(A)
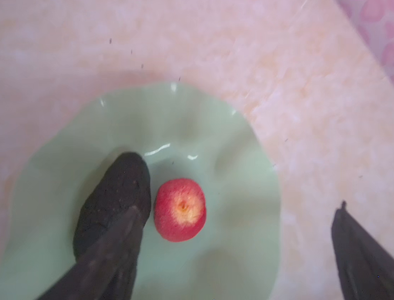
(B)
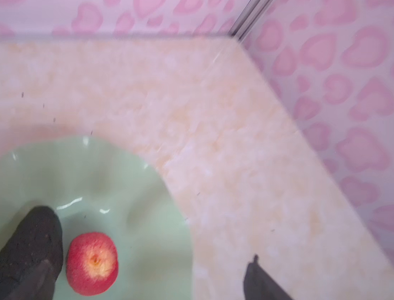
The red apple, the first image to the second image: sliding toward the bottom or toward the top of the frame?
Toward the bottom.
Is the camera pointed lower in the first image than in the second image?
Yes.
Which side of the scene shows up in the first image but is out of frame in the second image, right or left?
Left.
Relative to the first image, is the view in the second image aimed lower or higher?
Higher.
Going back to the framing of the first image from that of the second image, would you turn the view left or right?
Left.
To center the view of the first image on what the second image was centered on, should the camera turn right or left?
Right.
